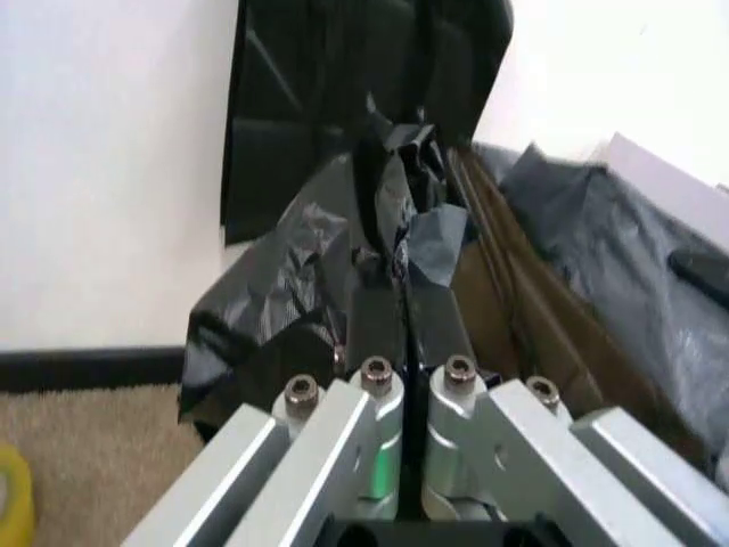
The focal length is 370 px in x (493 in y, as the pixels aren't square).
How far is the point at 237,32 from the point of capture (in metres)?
0.347

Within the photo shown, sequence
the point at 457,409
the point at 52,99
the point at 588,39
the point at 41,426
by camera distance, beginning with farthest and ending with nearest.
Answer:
the point at 588,39 → the point at 41,426 → the point at 52,99 → the point at 457,409

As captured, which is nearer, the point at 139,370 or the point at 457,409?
the point at 457,409

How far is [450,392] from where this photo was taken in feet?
0.287

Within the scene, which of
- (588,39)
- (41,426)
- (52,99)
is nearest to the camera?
(52,99)

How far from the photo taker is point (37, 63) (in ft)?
1.057

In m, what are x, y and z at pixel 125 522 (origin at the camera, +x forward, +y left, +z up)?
(0.403, 0.264, -0.204)

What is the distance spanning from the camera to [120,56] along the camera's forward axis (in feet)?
1.126

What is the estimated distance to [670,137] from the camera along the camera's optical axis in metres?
0.748

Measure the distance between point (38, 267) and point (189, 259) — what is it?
150 millimetres

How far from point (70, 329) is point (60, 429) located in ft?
0.292

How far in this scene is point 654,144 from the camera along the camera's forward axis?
732 millimetres

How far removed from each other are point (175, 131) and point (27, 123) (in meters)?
0.123

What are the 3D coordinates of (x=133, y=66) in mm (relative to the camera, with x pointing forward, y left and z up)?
(351, 222, 151)

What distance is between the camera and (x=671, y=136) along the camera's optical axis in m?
0.747

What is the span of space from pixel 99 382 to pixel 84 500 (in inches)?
4.59

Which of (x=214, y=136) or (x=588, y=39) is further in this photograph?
(x=588, y=39)

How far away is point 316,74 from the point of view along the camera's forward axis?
0.395 meters

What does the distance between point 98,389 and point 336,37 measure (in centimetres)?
44.8

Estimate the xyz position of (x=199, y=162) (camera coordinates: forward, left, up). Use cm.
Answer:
(41.4, 18.6, 9.6)

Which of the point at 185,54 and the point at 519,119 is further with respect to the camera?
the point at 519,119

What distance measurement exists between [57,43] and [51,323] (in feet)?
0.786

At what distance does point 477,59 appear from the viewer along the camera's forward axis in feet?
1.479
